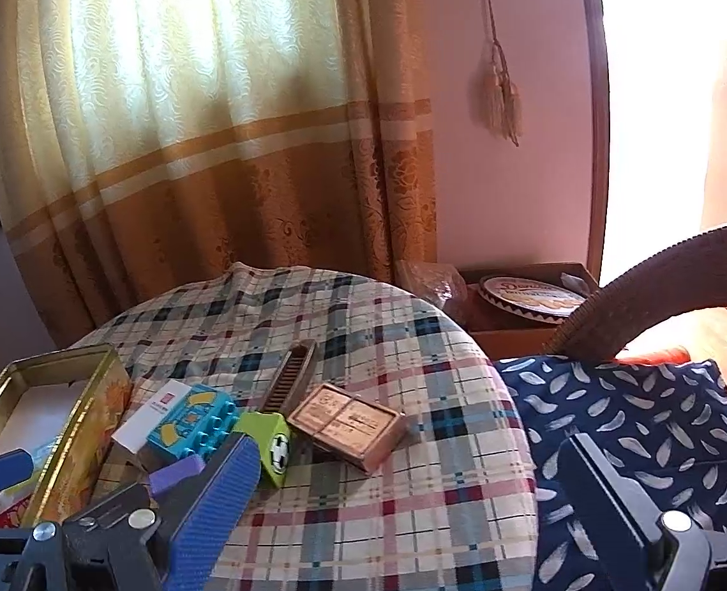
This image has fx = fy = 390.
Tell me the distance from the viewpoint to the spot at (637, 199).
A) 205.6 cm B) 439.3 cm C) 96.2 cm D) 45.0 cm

C

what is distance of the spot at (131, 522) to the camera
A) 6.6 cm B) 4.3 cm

A

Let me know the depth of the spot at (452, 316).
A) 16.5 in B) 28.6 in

B

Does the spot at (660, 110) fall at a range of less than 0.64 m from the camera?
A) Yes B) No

B

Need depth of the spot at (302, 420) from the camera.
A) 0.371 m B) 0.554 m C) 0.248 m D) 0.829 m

C

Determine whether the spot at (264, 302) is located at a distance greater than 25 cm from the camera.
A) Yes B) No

A

